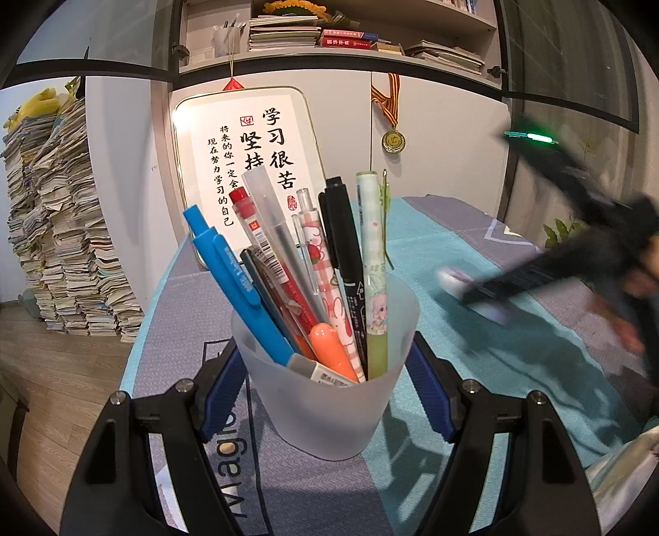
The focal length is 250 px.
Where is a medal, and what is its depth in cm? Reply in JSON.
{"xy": [392, 140], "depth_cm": 59.5}
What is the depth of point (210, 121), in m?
0.261
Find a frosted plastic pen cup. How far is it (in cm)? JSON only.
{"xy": [330, 423], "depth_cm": 8.6}
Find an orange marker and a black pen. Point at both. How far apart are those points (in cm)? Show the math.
Orange marker: at (323, 337), depth ~ 9.8 cm
Black pen: at (335, 203), depth ~ 10.4 cm
Gap across the image ~ 5.5 cm
Depth gap = 10.4 - 9.8 = 0.6 cm
Straight-line distance = sqrt(gap across the image**2 + depth gap**2) = sqrt(5.5**2 + 0.6**2) = 5.5 cm
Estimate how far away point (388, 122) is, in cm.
58.0
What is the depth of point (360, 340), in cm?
10.8
